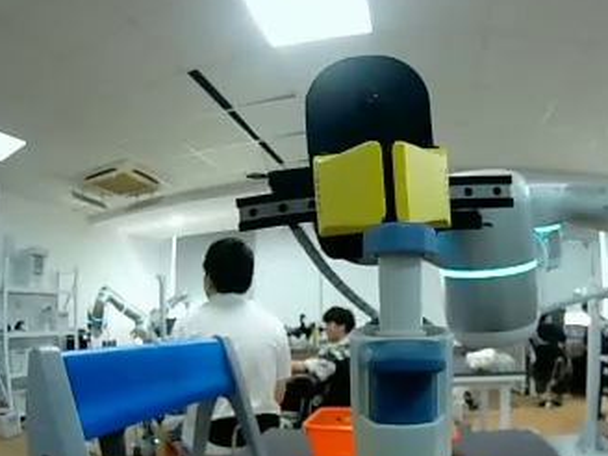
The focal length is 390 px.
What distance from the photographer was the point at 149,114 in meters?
2.891

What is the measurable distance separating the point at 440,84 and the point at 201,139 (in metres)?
2.043

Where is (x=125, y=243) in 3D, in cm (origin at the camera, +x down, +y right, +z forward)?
(9.9, -287.7, 587.2)

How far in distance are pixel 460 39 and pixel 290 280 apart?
443.4 cm

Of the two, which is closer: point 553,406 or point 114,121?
point 114,121

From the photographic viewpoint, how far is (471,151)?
141.07 inches

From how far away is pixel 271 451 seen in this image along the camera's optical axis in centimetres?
76.1

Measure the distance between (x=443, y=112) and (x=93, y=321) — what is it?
318.6 centimetres

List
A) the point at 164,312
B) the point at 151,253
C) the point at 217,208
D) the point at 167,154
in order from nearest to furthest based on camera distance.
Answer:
the point at 164,312, the point at 167,154, the point at 217,208, the point at 151,253

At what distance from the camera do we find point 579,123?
266.4 cm

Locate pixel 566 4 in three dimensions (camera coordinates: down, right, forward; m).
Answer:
(-1.308, 1.232, 1.520)

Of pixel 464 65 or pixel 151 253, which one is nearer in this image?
pixel 464 65

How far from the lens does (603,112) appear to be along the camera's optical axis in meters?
2.404

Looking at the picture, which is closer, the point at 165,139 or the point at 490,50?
the point at 490,50

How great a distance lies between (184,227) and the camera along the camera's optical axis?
19.793ft

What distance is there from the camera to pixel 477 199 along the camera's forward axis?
0.572 ft

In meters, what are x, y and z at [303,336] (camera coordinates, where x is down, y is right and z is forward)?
(1.307, -0.027, 4.678)

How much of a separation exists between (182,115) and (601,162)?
397.8 centimetres

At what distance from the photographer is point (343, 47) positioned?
225.3cm

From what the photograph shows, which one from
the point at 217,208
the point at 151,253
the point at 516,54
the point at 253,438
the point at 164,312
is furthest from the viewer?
the point at 151,253

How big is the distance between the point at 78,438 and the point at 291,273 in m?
5.714

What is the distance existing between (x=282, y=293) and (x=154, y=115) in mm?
3611

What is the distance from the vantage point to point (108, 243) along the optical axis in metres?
5.474
